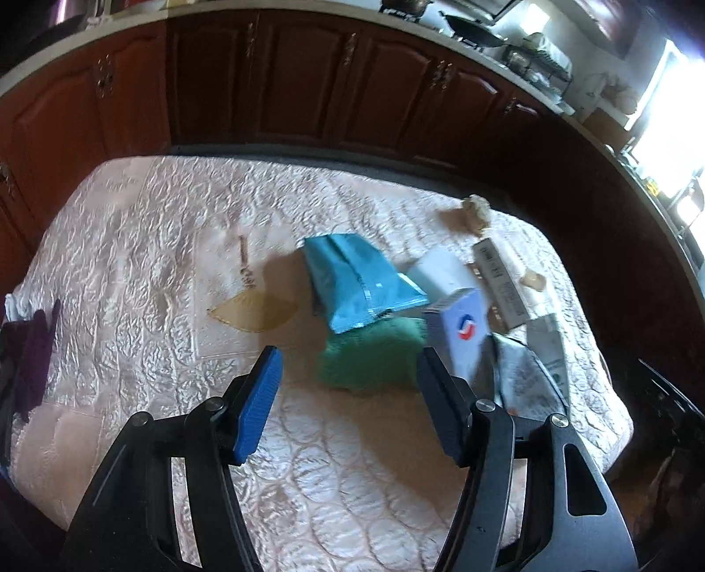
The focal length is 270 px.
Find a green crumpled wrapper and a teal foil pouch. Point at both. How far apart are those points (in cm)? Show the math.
Green crumpled wrapper: pixel (370, 357), depth: about 19.0 cm
Teal foil pouch: pixel (357, 282), depth: about 20.2 cm
Offset across the image: about 5.4 cm
Depth offset = 20.2 - 19.0 = 1.2 cm
Total distance = sqrt(offset across the image^2 + depth offset^2) = sqrt(5.4^2 + 1.2^2) = 5.5 cm
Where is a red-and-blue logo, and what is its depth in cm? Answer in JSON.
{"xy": [463, 335], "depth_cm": 16.7}
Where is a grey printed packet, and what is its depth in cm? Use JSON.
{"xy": [525, 383], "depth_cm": 16.1}
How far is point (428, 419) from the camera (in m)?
0.20
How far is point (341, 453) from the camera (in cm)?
17.4
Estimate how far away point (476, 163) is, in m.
1.34
